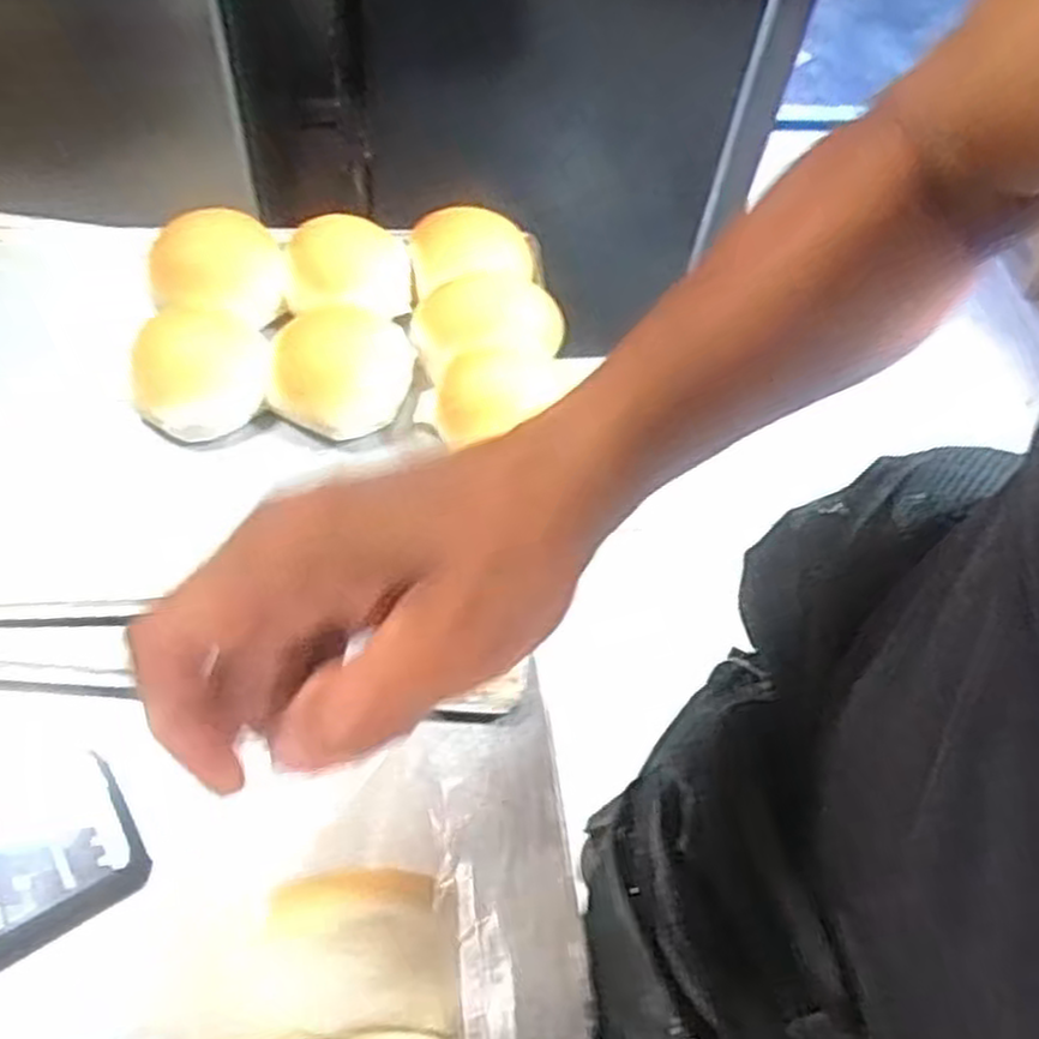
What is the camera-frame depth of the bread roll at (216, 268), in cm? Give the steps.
Edges: (147, 268), (284, 268)
Actual size across the line of sight ≈ 9.5 cm
Apparent size = 284 - 147 = 137 px
Focal length ≈ 910 px
Depth = focal length · actual size / apparent size = 910 · 9.5 / 137 = 63.1 cm
